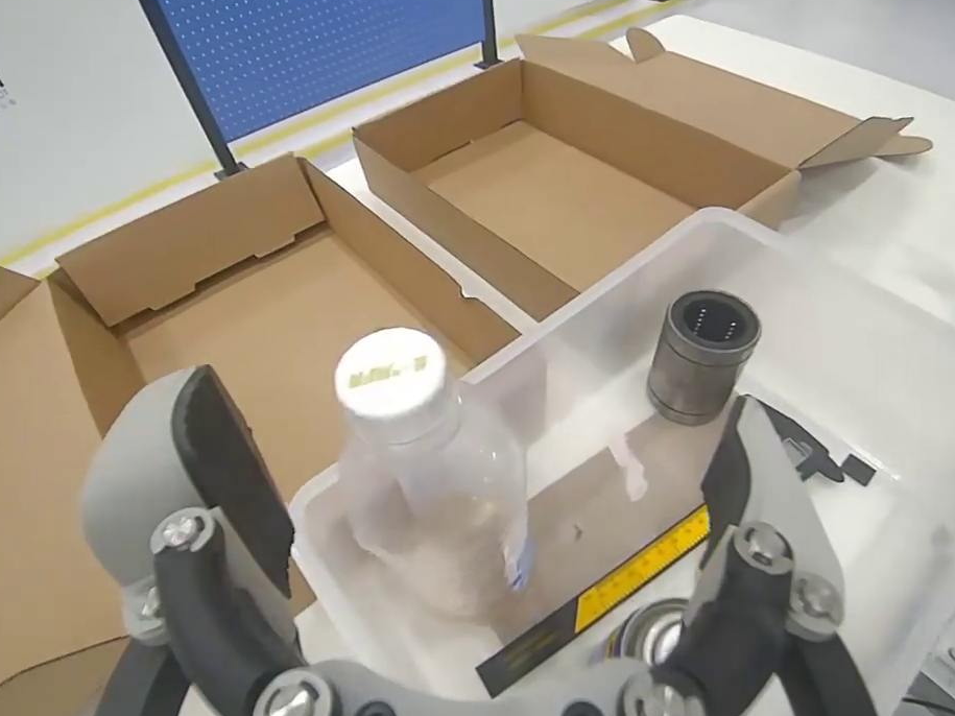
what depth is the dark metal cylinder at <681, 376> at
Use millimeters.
I'd say 288 millimeters.
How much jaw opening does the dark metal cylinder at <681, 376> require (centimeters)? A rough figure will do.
It's about 5 centimeters across.
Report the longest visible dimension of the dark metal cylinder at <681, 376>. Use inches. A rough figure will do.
Looks like 3 inches.
